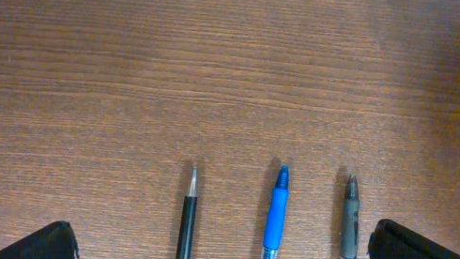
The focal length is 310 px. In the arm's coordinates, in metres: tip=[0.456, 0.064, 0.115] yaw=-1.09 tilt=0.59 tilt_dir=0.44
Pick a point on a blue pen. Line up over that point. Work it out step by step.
Blue pen: at (276, 217)
Going straight down, the gripper lands at: (221, 199)
Offset right in the picture ≈ 0.037 m
Offset up in the picture ≈ -0.010 m
Picture right, in the arm's axes = (cos(yaw), sin(yaw)) = (cos(-1.09), sin(-1.09)) = (0.462, -0.887)
Picture up, in the arm's axes = (-sin(yaw), cos(yaw)) = (0.887, 0.462)
Move = offset right × picture right + offset up × picture up = 0.037 × (0.462, -0.887) + (-0.010) × (0.887, 0.462) = (0.008, -0.037) m
Goal = tip + move = (0.456, 0.064) + (0.008, -0.037) = (0.464, 0.027) m
Distance to move = √(0.008² + (-0.037)²) = 0.038 m
Lined up before moving (within 0.02 m)? 0.038 ≥ 0.02, so no
